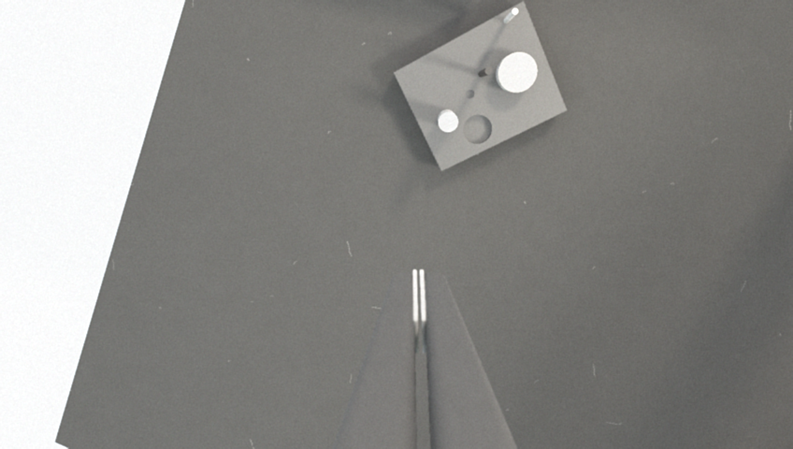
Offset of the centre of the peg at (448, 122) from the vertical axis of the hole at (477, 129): 3.2 cm
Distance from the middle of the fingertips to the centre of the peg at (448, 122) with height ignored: 2.1 cm
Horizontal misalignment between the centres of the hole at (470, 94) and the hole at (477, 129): 3.4 cm
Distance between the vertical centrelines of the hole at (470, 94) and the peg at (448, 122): 3.1 cm
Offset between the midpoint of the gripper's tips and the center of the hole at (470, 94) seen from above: 5.2 cm
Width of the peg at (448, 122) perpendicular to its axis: 1.6 cm
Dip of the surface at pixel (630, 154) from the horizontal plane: 0°
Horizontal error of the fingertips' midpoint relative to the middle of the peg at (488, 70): 7.2 cm
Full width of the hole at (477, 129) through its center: 2.7 cm
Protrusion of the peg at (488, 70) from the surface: 5.9 cm
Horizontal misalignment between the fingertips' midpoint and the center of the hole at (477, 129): 4.4 cm
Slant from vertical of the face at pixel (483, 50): 90°
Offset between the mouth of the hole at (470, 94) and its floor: 0.3 cm
